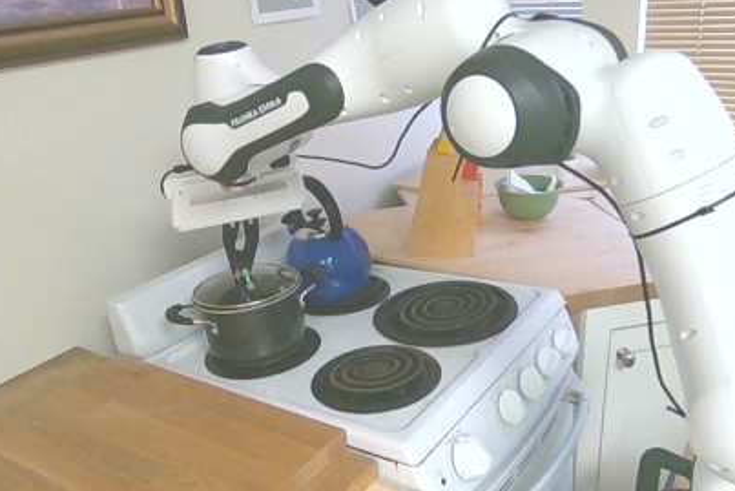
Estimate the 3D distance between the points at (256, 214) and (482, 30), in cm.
51.1
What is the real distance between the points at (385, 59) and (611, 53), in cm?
21.1
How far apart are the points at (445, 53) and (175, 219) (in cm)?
50.8
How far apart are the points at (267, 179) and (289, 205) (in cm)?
6.3
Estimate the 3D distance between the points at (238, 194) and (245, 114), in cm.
26.1
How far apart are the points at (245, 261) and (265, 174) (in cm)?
15.9
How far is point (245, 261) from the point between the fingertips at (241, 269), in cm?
2.2
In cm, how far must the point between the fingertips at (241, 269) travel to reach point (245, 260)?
2.5
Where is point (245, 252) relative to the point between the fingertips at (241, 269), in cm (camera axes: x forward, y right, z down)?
-2.6, 1.0, -2.4
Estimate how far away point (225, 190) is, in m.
1.04
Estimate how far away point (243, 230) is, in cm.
109.1
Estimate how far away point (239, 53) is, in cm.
92.2
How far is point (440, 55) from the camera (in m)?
0.68
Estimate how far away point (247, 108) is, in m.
0.80
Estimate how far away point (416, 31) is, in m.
0.68
